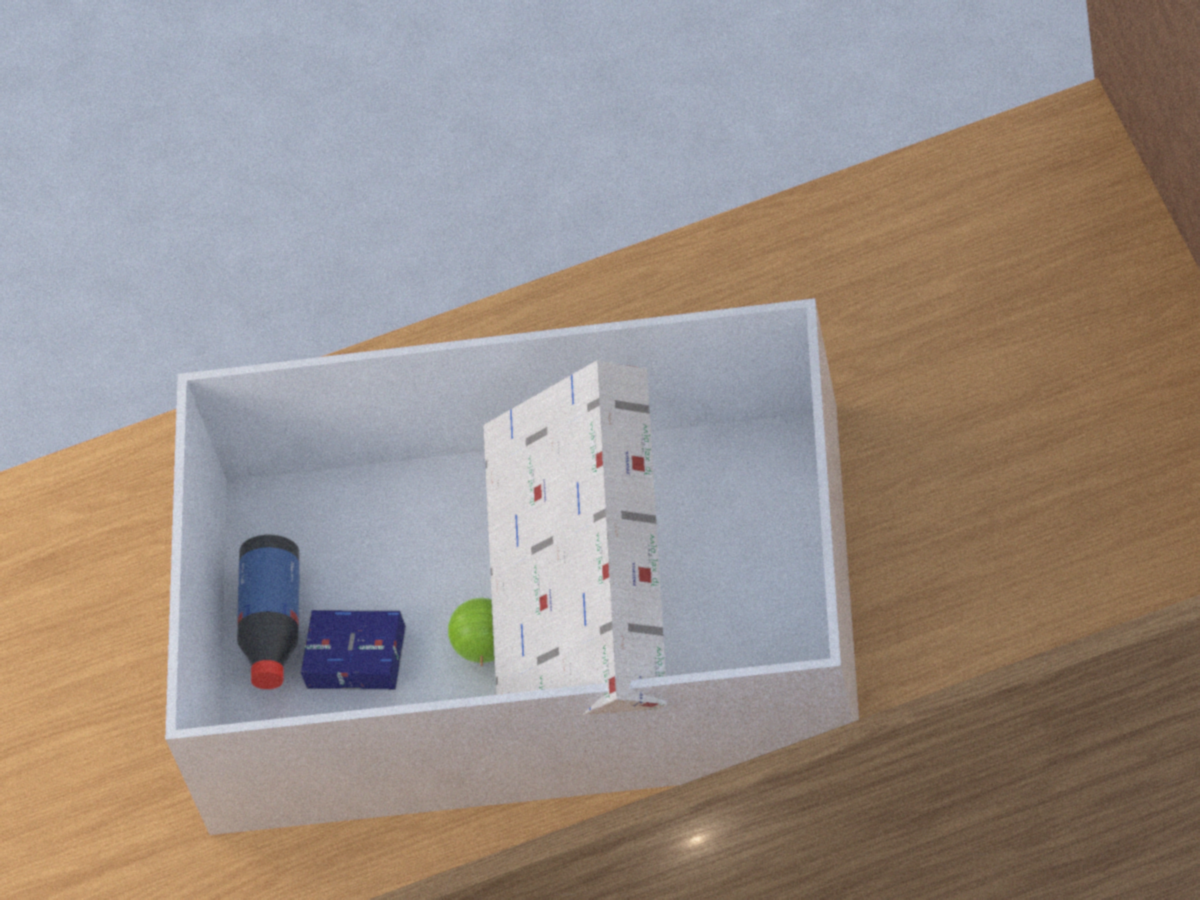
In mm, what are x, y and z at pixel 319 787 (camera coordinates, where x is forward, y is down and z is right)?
(3991, 304, -252)

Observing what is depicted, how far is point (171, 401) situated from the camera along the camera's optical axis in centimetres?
552.8

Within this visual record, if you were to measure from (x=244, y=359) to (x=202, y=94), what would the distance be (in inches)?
17.55

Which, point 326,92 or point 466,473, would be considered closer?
point 466,473

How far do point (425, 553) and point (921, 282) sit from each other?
1.802 feet

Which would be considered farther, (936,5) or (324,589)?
(936,5)

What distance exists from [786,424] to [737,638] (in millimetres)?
241

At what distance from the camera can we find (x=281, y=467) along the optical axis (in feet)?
13.979

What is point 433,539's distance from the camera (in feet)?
13.775

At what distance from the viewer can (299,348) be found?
5544 millimetres

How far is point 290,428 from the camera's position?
13.809 feet

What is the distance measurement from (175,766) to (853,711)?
0.640m

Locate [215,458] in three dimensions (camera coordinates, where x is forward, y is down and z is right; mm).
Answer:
(4234, 8, -367)

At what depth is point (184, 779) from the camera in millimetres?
3973

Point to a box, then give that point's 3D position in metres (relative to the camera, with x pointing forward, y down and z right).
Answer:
(353,649), at (4.107, 0.185, -0.228)

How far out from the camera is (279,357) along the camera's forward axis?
5.541 meters

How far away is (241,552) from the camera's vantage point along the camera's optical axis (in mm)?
4170
